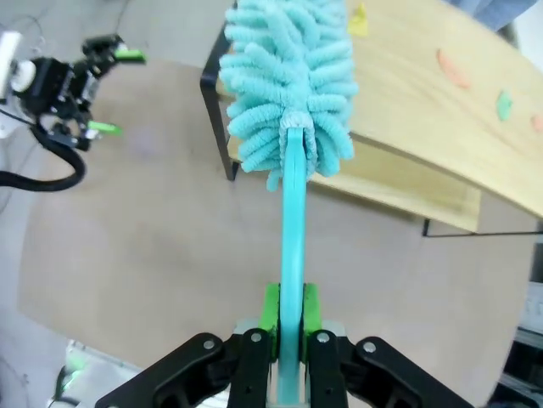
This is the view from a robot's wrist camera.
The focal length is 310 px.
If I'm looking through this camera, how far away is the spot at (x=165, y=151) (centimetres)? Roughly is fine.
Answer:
Along the camera's viewing axis, the spot at (x=165, y=151) is 54 cm out.
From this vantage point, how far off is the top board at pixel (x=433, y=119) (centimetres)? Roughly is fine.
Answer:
In camera coordinates, the top board at pixel (x=433, y=119) has a depth of 22 cm.
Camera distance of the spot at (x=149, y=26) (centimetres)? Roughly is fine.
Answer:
The distance between the lens and the spot at (x=149, y=26) is 145 cm.
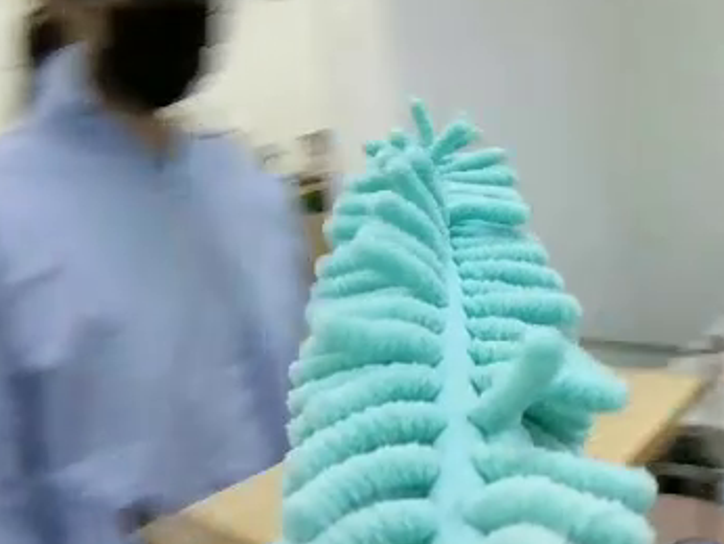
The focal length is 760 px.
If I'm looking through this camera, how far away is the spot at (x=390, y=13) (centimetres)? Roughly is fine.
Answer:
Along the camera's viewing axis, the spot at (x=390, y=13) is 210 cm out.
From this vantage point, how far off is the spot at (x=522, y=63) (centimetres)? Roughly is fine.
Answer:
In camera coordinates, the spot at (x=522, y=63) has a depth of 268 cm.
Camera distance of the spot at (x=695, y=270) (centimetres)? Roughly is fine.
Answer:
The distance between the lens and the spot at (x=695, y=270) is 335 cm.
